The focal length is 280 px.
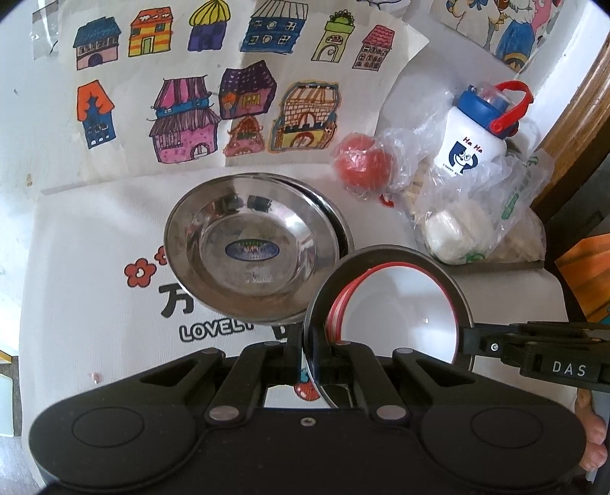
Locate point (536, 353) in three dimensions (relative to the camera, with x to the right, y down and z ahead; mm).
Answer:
(125, 50, 112)

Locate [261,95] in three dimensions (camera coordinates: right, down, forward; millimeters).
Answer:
(-50, -177, 263)

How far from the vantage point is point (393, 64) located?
0.877 ft

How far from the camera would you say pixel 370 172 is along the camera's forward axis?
0.31 metres

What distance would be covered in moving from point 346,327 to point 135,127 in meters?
0.28

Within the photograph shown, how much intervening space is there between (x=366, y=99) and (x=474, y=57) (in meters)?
0.18

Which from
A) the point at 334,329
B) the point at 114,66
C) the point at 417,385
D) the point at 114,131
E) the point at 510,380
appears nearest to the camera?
the point at 417,385

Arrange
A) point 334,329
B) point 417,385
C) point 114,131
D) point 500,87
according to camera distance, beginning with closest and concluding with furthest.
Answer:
point 417,385
point 334,329
point 114,131
point 500,87

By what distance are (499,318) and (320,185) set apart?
29.2cm

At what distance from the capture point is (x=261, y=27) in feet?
0.63

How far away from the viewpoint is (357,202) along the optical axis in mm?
346

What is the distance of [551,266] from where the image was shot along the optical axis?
538 millimetres

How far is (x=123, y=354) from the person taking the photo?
19.0cm

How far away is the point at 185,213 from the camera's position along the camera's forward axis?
240 millimetres

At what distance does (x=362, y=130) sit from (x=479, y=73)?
0.691ft

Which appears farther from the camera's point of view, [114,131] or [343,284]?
[114,131]

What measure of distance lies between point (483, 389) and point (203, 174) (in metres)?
0.34

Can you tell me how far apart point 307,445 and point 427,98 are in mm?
413

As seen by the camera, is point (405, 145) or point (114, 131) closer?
point (114, 131)

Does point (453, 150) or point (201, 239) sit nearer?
point (201, 239)

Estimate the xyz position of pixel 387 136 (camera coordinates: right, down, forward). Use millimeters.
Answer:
(104, -163, 336)

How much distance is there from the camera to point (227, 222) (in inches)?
10.59

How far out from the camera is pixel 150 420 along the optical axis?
50mm
